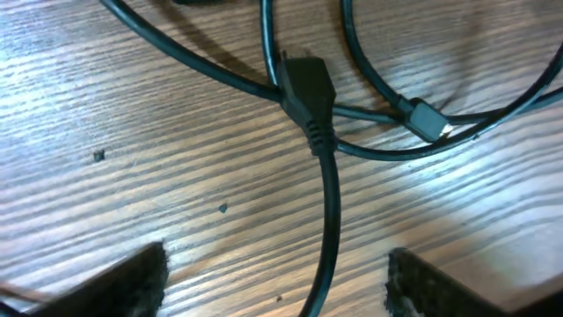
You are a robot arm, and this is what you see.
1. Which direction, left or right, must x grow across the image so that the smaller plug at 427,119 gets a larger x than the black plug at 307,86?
right
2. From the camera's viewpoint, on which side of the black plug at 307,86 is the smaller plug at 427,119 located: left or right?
right
